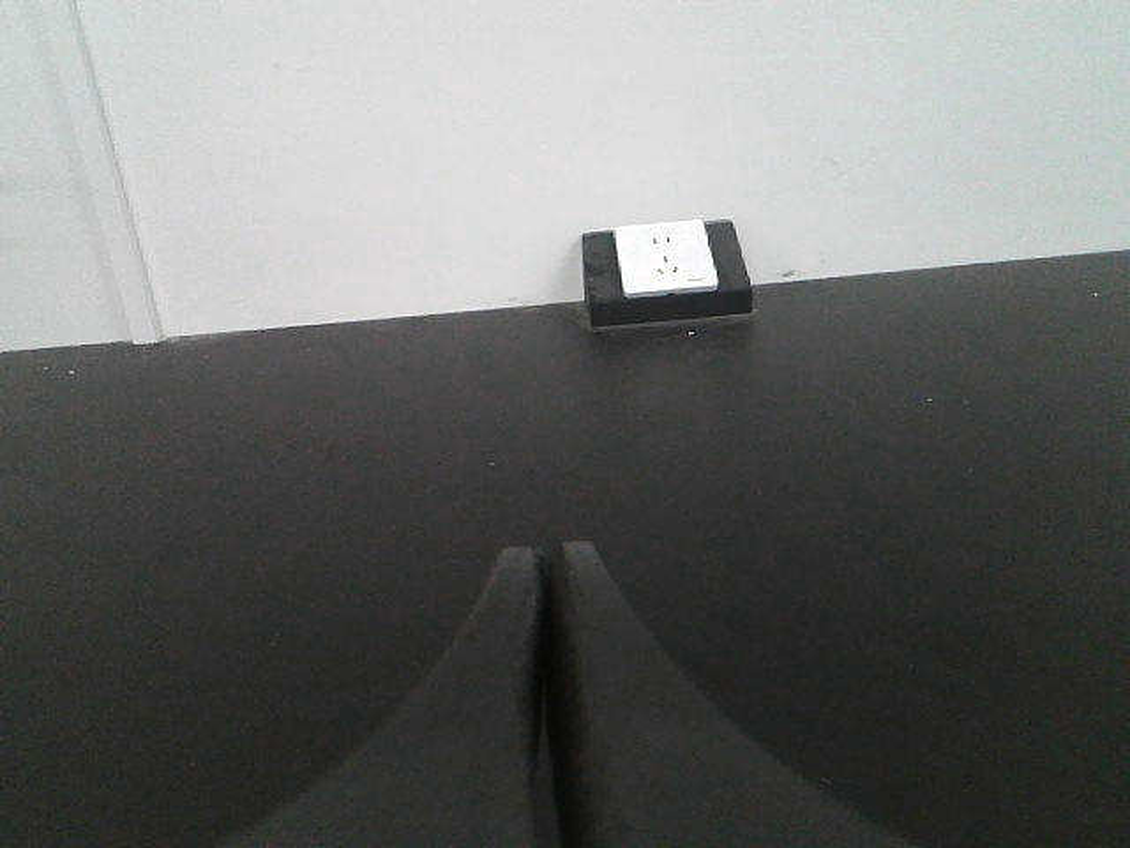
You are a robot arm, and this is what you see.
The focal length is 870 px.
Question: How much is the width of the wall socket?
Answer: 8.4cm or so.

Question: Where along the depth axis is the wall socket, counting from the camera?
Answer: 80.2cm, roughly.

